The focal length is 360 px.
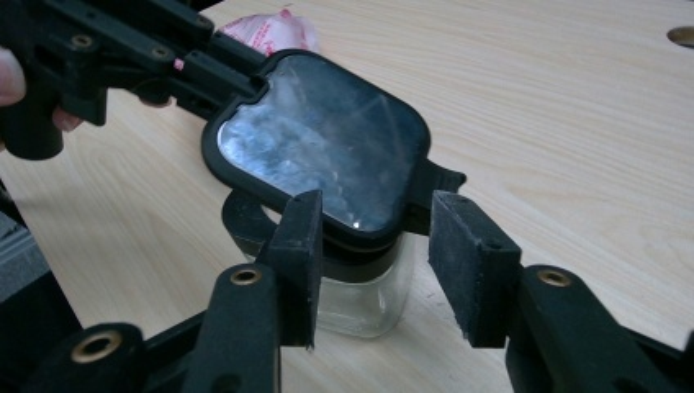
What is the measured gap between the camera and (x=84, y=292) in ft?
0.74

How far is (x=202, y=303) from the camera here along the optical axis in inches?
8.28

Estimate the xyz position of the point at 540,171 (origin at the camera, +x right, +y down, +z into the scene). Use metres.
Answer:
(0.136, -0.017, 0.247)

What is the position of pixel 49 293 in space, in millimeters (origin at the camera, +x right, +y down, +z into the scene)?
(-282, 93, 336)

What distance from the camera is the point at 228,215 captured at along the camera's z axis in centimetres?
14.2

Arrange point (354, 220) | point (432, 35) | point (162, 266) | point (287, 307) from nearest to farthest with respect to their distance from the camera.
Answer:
point (287, 307) → point (354, 220) → point (162, 266) → point (432, 35)

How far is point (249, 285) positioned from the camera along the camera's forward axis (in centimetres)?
6.5

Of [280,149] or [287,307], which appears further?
[280,149]

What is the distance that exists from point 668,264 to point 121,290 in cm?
32.0

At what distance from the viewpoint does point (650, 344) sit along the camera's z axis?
0.06m

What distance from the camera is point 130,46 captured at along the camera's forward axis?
12.5 cm

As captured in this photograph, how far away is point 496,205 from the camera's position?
0.760 ft

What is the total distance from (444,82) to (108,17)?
0.889 feet

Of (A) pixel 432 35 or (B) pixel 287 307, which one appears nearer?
(B) pixel 287 307

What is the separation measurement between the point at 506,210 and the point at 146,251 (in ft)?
0.79

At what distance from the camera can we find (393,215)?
0.404 ft

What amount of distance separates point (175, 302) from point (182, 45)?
0.479 feet
